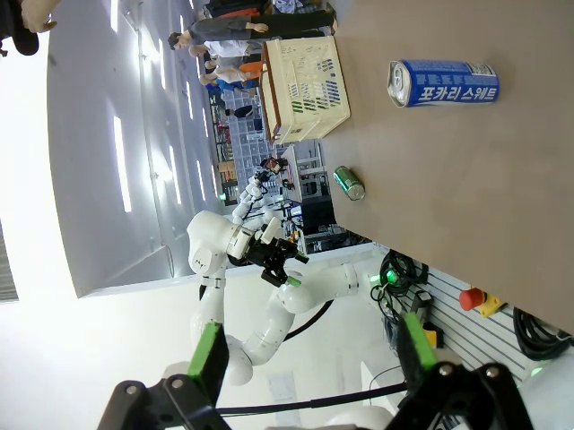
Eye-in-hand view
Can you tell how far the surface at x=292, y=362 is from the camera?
1.26 metres
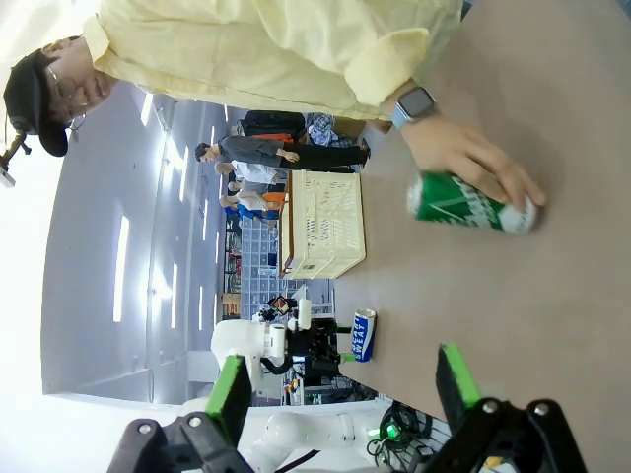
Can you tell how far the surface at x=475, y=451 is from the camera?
0.07 metres
